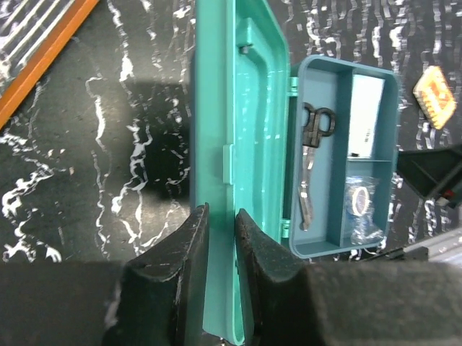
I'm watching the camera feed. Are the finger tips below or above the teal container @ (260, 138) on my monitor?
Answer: Below.
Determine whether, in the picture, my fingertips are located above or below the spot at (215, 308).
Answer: Above.
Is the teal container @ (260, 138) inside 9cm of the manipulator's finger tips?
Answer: No.
